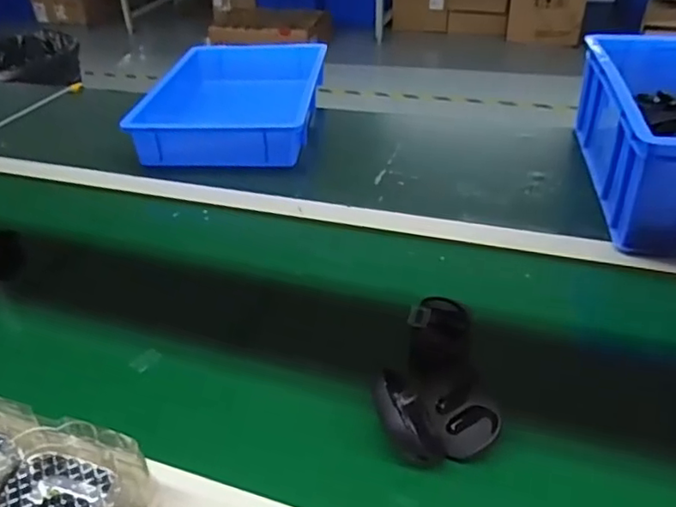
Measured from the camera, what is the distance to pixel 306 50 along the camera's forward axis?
1198 millimetres

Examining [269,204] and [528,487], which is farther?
[269,204]

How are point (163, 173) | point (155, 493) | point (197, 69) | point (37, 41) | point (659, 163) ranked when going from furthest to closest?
point (37, 41)
point (197, 69)
point (163, 173)
point (659, 163)
point (155, 493)

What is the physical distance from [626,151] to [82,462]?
0.656 meters

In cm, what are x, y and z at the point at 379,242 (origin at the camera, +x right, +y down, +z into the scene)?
(5.3, -1.5, 78.5)

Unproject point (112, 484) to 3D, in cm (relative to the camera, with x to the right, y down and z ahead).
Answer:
(-16.6, 17.0, 43.0)

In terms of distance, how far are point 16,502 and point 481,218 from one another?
0.616 metres

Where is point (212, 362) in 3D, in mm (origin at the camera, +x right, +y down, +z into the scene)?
(-132, 114, 618)

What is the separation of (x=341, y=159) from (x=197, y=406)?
0.859 meters

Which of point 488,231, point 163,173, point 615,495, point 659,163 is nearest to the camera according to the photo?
point 615,495

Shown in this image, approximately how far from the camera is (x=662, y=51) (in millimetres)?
924

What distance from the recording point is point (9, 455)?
1.448 ft

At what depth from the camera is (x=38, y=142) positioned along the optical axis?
1.039 meters

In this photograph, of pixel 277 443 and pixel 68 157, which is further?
pixel 68 157

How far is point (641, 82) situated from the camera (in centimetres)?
94.7

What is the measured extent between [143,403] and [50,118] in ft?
2.503

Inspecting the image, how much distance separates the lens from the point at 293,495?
0.575 m

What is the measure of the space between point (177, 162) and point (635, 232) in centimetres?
63.2

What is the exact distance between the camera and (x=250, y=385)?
0.605 meters

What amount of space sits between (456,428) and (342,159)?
89.1 centimetres

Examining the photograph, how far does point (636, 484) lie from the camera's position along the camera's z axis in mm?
549

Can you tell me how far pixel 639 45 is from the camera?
3.045 feet

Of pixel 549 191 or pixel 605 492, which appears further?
pixel 549 191
